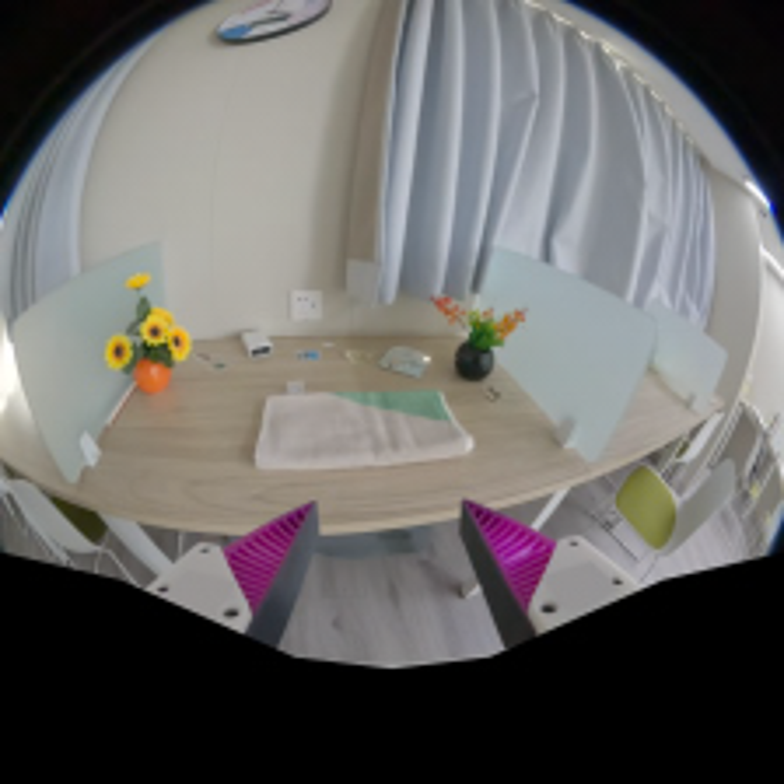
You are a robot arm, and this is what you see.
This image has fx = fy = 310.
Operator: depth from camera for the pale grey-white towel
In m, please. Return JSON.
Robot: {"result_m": 0.531}
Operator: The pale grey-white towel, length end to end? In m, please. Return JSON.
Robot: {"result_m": 0.367}
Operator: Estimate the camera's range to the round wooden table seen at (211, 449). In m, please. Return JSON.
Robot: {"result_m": 0.455}
